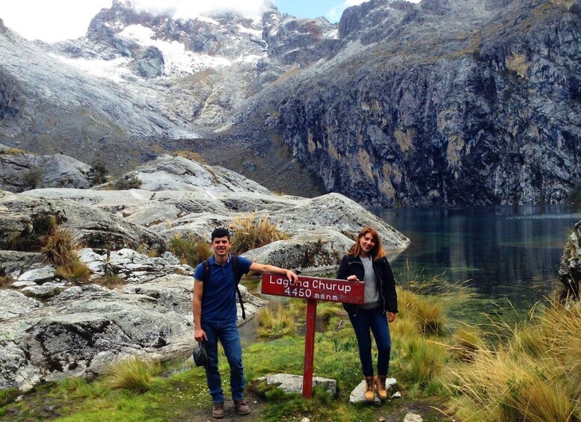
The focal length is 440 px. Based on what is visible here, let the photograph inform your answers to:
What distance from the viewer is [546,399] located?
13.4ft

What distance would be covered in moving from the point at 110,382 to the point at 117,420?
4.31ft

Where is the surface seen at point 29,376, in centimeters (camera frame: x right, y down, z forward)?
(-392, 248, 666)

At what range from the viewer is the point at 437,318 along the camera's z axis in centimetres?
977

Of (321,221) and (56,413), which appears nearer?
(56,413)

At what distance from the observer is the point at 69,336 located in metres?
7.44

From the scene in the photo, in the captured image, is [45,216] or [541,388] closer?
[541,388]

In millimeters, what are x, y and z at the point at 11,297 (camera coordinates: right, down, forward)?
(-5571, 1733, 8859)

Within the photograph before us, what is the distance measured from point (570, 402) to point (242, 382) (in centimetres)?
350

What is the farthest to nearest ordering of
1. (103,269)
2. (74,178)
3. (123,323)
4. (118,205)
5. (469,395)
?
(74,178)
(118,205)
(103,269)
(123,323)
(469,395)

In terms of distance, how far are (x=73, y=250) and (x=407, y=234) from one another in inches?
1207

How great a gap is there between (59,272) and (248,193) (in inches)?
873

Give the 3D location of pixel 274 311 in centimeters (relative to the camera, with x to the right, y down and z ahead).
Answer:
(-44, 270, 1195)

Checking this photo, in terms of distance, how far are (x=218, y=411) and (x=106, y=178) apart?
43280 millimetres

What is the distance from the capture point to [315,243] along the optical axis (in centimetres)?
2003

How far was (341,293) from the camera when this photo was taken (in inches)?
213

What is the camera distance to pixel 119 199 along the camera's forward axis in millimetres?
26547

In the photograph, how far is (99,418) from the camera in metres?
5.26

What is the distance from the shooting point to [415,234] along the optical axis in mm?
37062

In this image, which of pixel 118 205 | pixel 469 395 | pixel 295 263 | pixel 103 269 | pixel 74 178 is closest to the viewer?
pixel 469 395

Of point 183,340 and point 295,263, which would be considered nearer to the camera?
point 183,340

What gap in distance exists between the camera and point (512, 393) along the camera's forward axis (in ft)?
14.2

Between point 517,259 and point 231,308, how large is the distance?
770 inches
